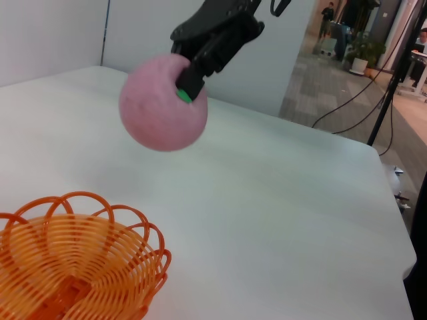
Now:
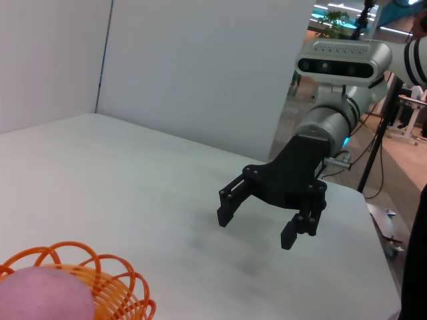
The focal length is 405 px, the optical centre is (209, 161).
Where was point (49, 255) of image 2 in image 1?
[60, 205]
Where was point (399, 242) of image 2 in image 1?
[406, 199]
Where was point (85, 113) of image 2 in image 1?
[90, 66]
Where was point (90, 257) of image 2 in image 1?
[103, 207]
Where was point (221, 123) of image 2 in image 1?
[231, 76]
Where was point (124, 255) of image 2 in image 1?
[137, 207]
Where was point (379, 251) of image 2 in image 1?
[394, 205]
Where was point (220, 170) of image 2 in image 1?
[231, 124]
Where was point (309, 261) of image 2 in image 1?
[323, 214]
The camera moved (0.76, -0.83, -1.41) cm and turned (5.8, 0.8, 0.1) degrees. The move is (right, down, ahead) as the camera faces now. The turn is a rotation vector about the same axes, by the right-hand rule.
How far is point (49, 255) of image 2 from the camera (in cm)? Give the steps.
Match in image 1: (60, 205)
Lens distortion: small
Corrected for the turn = (60, 205) rotated by (-5.8, -0.8, -0.1) degrees = (51, 248)
Disparity in y = 248 - 255 = -7 px, too small to triangulate
Depth by eye ~ 35.3 cm
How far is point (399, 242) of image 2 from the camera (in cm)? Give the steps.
Match in image 1: (406, 199)
Lens distortion: small
Corrected for the turn = (406, 199) rotated by (-5.8, -0.8, -0.1) degrees = (402, 240)
Disparity in x = 402 - 399 = 3 px, too small to triangulate
Depth by eye ~ 209.0 cm
